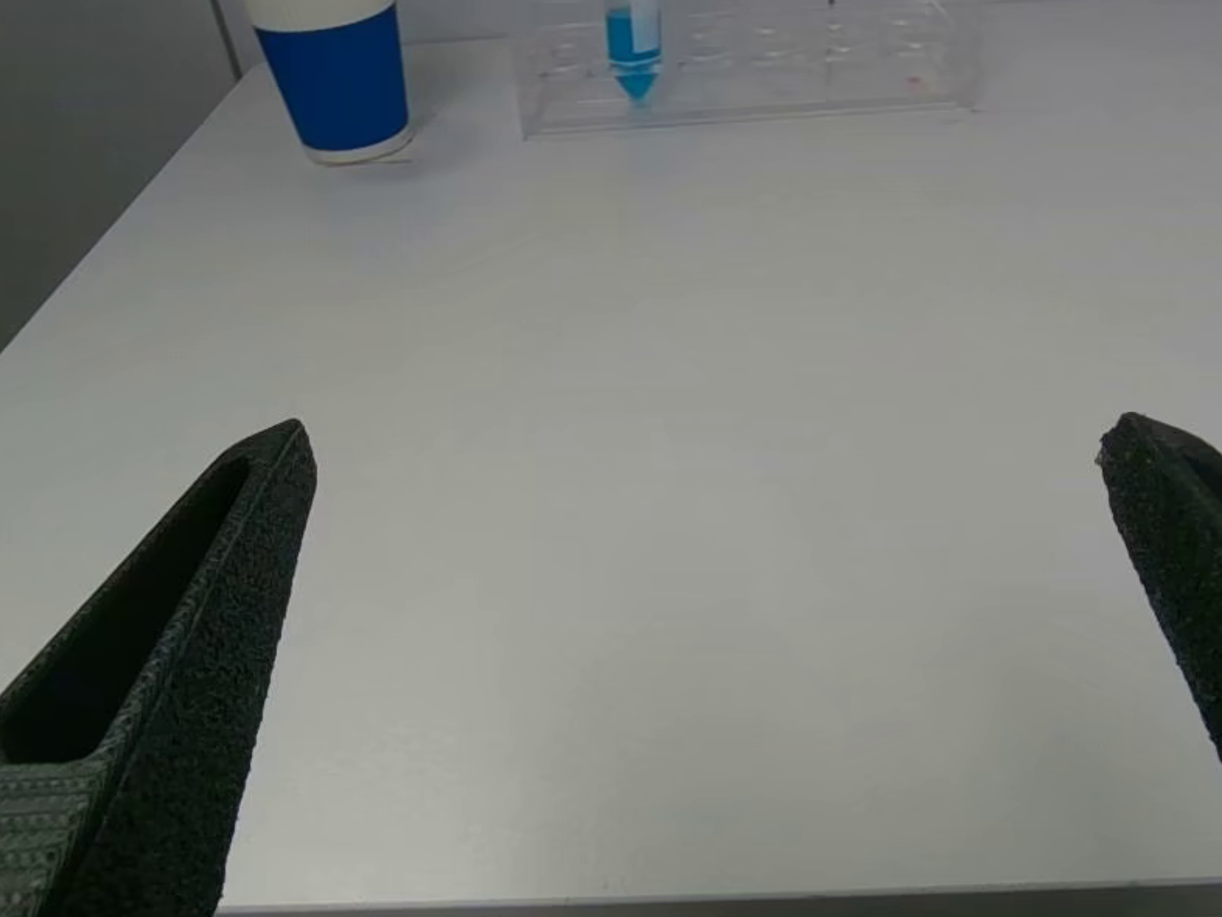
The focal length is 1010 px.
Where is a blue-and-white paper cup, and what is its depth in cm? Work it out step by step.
Position in the image: (322, 16)
Endpoints: (268, 62), (399, 45)
Size in pixels = √((399 − 268)² + (62 − 45)²) = 132 px
Real size ≈ 6.4 cm
Depth = focal length × real size ÷ size in pixels = 1010 × 6.4 ÷ 132 = 49.0 cm
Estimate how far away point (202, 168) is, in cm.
53.1
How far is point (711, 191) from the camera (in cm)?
46.2
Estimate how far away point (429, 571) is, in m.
0.30
